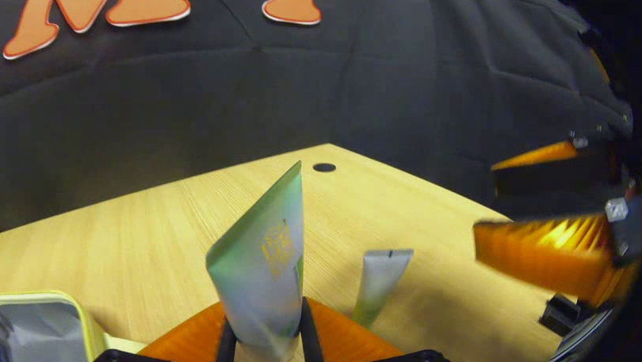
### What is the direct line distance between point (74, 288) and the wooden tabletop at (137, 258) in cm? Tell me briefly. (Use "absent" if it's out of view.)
The direct distance between point (74, 288) and the wooden tabletop at (137, 258) works out to 12.6 centimeters.

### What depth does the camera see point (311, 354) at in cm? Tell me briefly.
The z-distance from the camera to point (311, 354) is 8.2 centimeters.

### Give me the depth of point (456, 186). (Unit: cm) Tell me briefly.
Seen from the camera, point (456, 186) lies at a depth of 72.3 centimeters.

